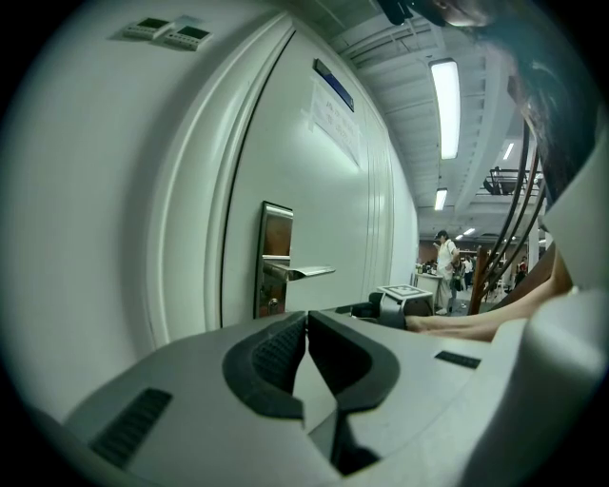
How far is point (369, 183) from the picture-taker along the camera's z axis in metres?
0.631

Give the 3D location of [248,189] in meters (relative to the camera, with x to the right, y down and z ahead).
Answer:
(-0.101, -0.095, 0.237)

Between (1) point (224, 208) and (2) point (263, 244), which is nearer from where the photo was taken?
(1) point (224, 208)

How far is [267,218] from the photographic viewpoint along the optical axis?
25.7 cm

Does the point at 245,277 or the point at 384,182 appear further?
the point at 384,182

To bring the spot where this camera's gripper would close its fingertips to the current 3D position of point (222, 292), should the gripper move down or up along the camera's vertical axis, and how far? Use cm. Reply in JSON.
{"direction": "down", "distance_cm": 2.9}

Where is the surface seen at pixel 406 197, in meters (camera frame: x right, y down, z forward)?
(1.411, -0.636, 1.714)

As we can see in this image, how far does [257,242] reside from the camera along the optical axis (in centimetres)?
25.4

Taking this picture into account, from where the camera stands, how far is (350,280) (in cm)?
51.6

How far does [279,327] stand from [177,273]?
170mm

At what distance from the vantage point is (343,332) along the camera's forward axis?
72mm

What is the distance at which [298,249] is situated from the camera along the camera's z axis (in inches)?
12.84

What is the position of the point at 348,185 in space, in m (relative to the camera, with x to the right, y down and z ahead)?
(0.155, -0.205, 0.484)

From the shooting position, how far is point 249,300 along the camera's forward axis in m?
0.246

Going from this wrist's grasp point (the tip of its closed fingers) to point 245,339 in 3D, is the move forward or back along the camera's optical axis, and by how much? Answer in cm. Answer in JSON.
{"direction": "back", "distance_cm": 4.6}

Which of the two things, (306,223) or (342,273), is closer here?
(306,223)

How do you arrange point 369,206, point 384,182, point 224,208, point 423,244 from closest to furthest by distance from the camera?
point 224,208 → point 369,206 → point 384,182 → point 423,244

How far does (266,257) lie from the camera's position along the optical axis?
0.846 ft

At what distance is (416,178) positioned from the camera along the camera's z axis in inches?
87.73

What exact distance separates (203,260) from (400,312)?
271 millimetres

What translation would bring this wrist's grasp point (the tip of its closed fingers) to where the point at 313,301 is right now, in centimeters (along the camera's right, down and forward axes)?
(1.3, 10.4, 26.0)

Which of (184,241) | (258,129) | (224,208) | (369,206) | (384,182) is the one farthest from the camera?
(384,182)

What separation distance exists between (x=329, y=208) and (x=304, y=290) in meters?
0.237

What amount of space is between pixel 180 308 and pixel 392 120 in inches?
85.97

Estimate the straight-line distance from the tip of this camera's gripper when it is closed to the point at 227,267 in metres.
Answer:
0.174

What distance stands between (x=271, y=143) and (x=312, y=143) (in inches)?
5.48

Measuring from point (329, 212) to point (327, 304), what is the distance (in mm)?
279
